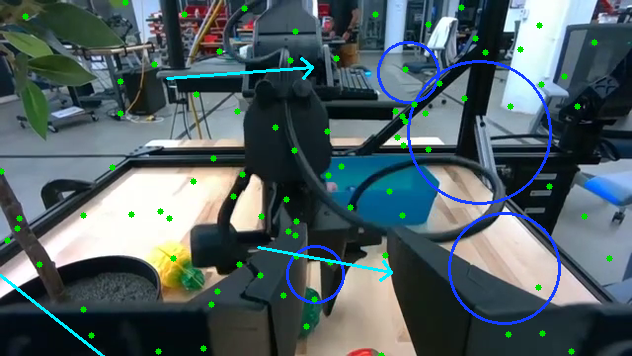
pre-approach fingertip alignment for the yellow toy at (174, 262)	left: 8.0 inches, down: 7.5 inches
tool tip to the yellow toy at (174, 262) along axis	10.3 inches
